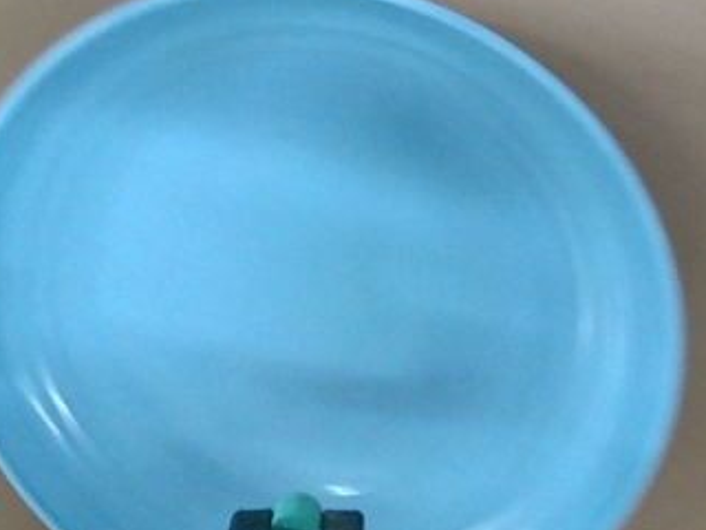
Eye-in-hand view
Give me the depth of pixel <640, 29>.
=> Roughly 210mm from the viewpoint.
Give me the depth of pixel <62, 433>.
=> Roughly 261mm from the viewpoint.
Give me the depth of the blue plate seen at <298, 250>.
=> Roughly 240mm from the viewpoint.
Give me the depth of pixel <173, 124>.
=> Roughly 228mm from the viewpoint.
